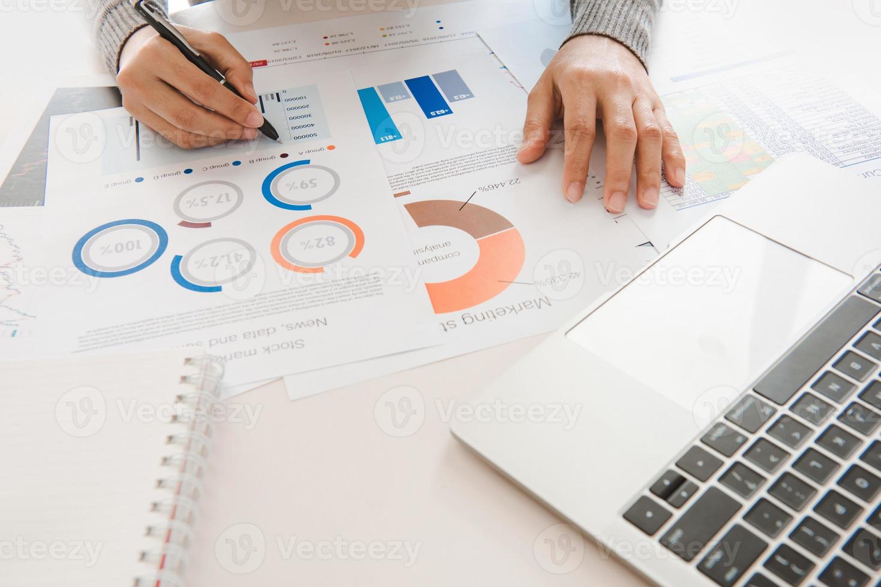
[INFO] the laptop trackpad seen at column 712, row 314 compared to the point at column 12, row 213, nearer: laptop trackpad seen at column 712, row 314
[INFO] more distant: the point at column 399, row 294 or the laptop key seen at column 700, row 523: point at column 399, row 294
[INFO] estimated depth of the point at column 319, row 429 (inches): 17.1
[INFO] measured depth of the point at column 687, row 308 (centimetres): 44.9
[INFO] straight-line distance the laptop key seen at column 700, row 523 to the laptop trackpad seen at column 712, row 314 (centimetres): 12.7
